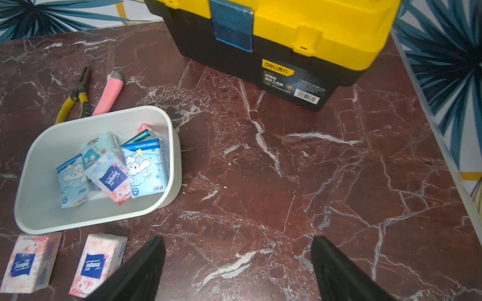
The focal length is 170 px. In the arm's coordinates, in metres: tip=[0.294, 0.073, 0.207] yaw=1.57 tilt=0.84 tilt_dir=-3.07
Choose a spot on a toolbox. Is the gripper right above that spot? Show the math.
Toolbox: pixel (302, 47)
Going straight down, the gripper lands at: (246, 228)
Gap right in the image: about 0.074 m
Gap up in the image: about 0.197 m
Image right, in the arm's axes = (cos(yaw), sin(yaw)) = (cos(1.57), sin(1.57)) = (0.001, 1.000)
Image up, in the arm's axes = (-sin(yaw), cos(yaw)) = (-1.000, 0.001)
Move = gap right * image right + gap up * image up = 0.074 * (0.001, 1.000) + 0.197 * (-1.000, 0.001) = (-0.197, 0.074) m
New position = tip + move = (0.294, 0.073) + (-0.197, 0.074) = (0.097, 0.147) m
Distance to move = sqrt((-0.197)^2 + 0.074^2) = 0.210 m
Lined up (within 0.02 m)? 0.210 >= 0.02, so no
